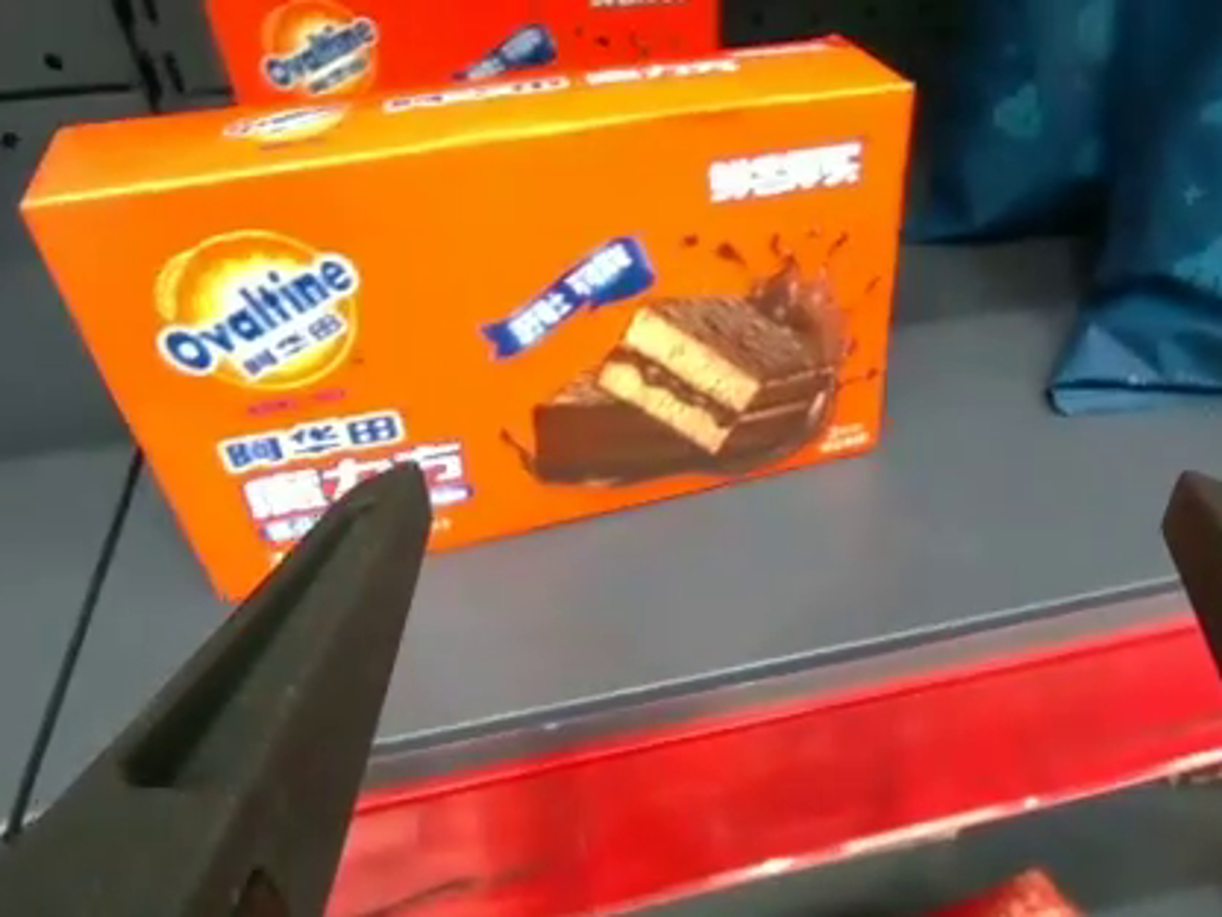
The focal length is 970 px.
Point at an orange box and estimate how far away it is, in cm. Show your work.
Position in the image: (527, 283)
Edge pixels: (101, 369), (893, 268)
Span in the image = sqrt((893 - 101)**2 + (369 - 268)**2) = 798 px
Actual span ~ 19.9 cm
Distance = focal length * actual span / span in the image = 970 * 19.9 / 798 = 24.2 cm
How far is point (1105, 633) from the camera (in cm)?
25.5
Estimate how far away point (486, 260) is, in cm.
23.0
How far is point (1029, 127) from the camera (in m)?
0.383
